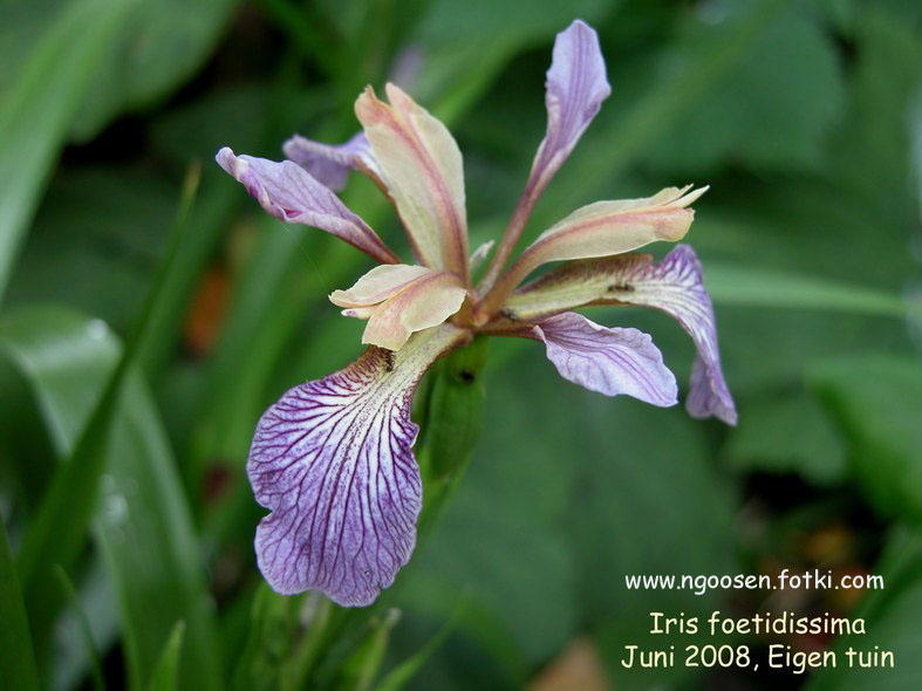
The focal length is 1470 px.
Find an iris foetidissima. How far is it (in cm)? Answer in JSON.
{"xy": [442, 312], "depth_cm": 16.9}
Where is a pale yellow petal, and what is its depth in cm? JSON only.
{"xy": [607, 231], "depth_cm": 18.4}
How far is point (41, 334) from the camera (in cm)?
24.6
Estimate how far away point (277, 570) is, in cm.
15.7
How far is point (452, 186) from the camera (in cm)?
19.0
